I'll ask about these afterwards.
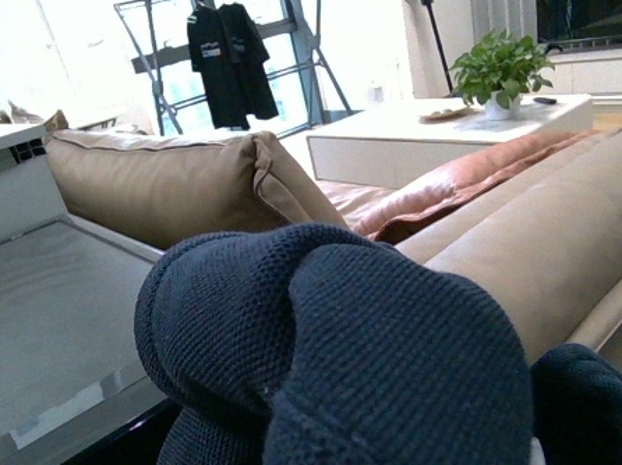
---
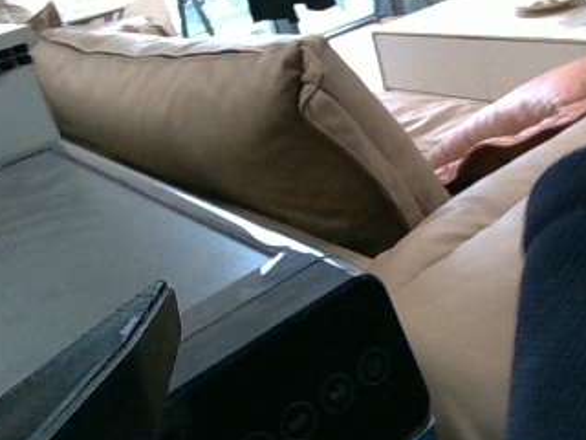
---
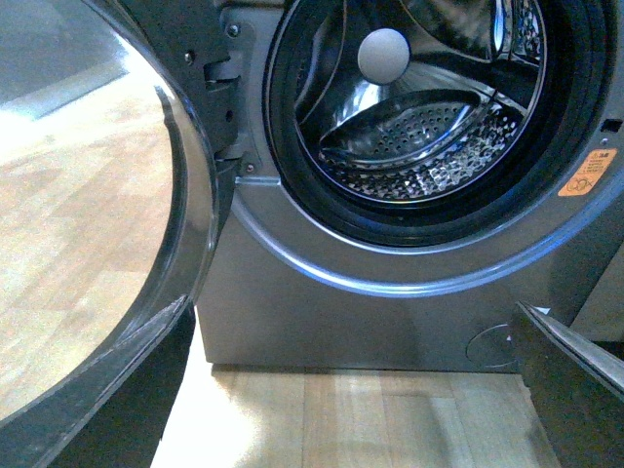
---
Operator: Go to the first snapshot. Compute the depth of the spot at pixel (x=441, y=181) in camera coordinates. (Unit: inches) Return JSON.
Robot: {"estimate_in": 41.2}
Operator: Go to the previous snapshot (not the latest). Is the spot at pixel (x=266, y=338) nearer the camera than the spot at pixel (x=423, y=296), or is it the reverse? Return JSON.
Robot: {"estimate": "spot at pixel (x=266, y=338)"}
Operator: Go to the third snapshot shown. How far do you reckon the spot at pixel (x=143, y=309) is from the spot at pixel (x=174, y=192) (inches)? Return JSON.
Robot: {"estimate_in": 4.7}
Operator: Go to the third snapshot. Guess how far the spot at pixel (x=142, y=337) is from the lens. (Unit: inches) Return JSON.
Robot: {"estimate_in": 3.2}
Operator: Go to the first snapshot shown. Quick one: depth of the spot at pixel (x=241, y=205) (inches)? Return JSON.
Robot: {"estimate_in": 27.8}
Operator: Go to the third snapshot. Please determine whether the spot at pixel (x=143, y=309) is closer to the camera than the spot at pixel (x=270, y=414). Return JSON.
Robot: {"estimate": true}
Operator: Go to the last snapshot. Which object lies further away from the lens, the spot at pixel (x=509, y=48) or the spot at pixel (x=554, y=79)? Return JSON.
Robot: {"estimate": "spot at pixel (x=509, y=48)"}
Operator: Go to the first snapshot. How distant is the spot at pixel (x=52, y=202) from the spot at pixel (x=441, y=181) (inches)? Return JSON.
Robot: {"estimate_in": 26.2}
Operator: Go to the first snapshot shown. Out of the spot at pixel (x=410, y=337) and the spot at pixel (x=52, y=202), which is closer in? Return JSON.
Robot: {"estimate": "spot at pixel (x=410, y=337)"}
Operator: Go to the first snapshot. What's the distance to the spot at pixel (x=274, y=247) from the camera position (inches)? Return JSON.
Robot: {"estimate_in": 2.9}
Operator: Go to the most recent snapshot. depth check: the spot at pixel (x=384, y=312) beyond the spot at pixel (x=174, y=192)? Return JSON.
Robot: {"estimate": true}
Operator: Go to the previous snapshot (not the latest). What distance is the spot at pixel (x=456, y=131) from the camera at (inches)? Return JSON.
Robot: {"estimate_in": 46.7}
